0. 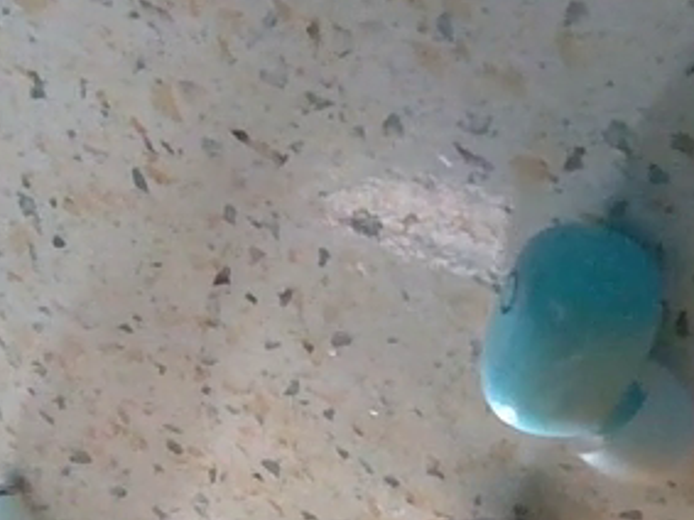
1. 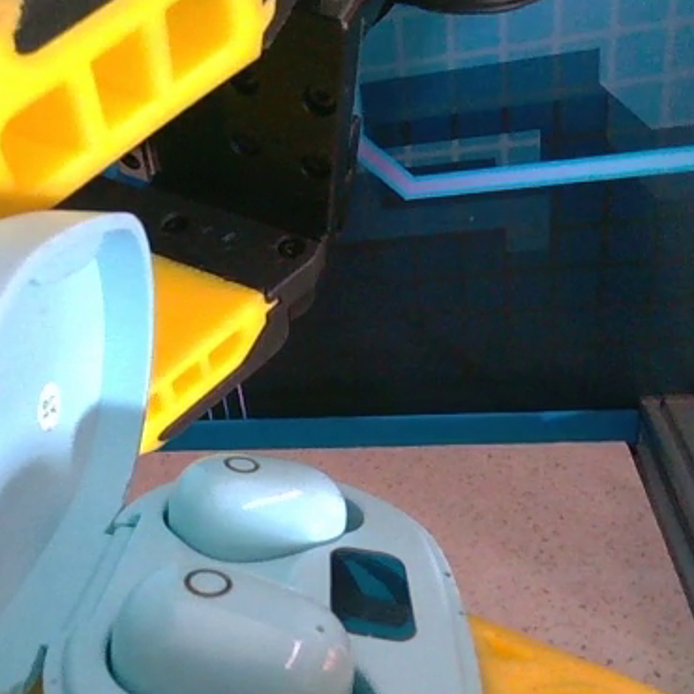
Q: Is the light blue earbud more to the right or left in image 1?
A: left
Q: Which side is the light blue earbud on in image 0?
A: right
